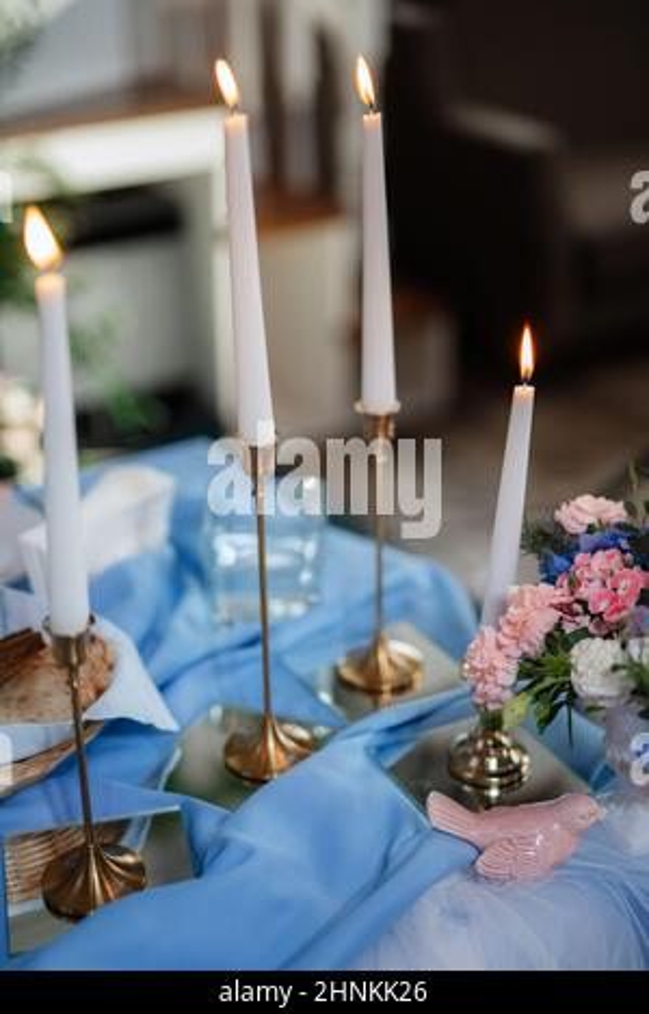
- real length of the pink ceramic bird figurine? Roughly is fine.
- 10 centimeters
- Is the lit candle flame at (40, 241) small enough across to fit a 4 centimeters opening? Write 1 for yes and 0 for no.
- 1
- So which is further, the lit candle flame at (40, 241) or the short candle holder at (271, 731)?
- The short candle holder
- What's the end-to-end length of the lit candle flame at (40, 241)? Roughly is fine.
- 4 centimeters
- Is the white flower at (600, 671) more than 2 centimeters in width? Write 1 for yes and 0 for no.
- 1
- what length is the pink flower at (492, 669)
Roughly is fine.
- 5 centimeters
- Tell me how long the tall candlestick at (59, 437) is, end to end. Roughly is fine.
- 24 centimeters
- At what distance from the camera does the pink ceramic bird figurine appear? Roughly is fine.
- 130 centimeters
